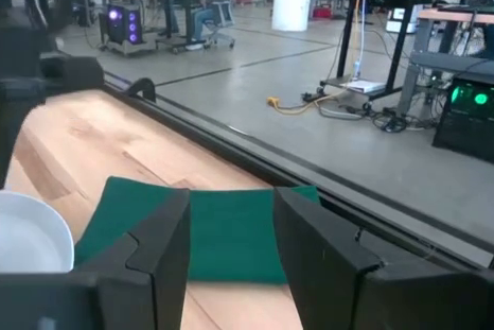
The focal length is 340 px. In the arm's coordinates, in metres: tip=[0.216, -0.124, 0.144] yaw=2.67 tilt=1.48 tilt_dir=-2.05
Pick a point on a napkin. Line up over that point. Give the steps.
Napkin: at (209, 229)
Going straight down, the gripper lands: below the image
Error right in the image ~ 0.006 m
Error up in the image ~ 0.169 m
Image right, in the arm's axes = (cos(yaw), sin(yaw)) = (cos(2.67), sin(2.67)) = (-0.891, 0.454)
Image up, in the arm's axes = (-sin(yaw), cos(yaw)) = (-0.454, -0.891)
Move = error right * image right + error up * image up = 0.006 * (-0.891, 0.454) + 0.169 * (-0.454, -0.891) = (-0.082, -0.148) m
Target = tip + move = (0.216, -0.124) + (-0.082, -0.148) = (0.134, -0.272) m
Length of the move = sqrt((-0.082)**2 + (-0.148)**2) = 0.169 m
Lined up before the move (within 0.02 m)? 0.169 >= 0.02, so no
